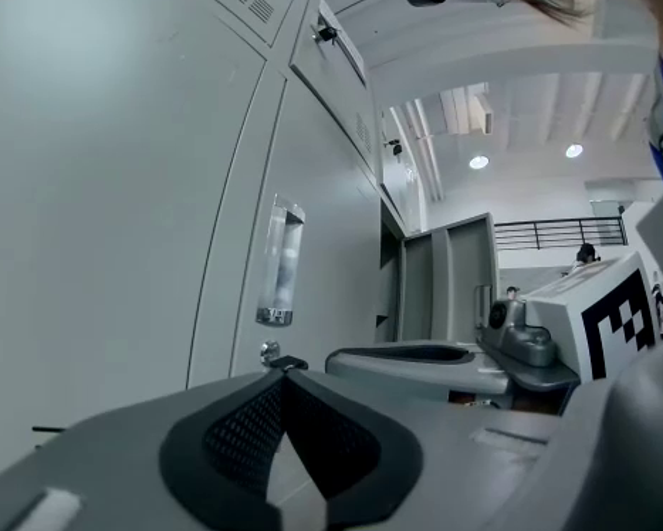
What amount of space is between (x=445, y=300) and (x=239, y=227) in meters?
0.507

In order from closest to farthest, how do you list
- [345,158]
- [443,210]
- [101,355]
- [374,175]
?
[101,355], [345,158], [374,175], [443,210]

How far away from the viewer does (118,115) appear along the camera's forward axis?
6.6cm

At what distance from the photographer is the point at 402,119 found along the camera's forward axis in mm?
4129

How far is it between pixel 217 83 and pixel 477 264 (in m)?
0.547

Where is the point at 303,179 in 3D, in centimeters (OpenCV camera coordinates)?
(-2.7, -8.9, 21.2)

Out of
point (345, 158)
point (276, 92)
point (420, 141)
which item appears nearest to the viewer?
point (276, 92)

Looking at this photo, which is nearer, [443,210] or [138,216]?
[138,216]

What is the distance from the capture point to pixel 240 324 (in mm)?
139

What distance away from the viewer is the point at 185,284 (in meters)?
0.106

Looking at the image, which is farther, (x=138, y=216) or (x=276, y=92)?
(x=276, y=92)

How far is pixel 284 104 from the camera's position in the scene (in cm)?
19.1

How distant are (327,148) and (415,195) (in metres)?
0.936

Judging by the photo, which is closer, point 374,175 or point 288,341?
point 288,341

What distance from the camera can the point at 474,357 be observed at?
112 mm

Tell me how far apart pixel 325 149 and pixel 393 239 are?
0.442m

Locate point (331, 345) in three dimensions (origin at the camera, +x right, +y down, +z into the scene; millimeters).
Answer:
(2, 95, 248)

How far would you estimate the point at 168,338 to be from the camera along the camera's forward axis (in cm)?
9.4

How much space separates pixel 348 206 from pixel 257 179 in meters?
0.166

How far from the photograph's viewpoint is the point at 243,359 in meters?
0.139

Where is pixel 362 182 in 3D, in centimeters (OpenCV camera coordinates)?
(5.6, -14.1, 35.8)

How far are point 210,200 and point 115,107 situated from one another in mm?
82

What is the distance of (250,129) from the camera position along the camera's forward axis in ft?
0.497
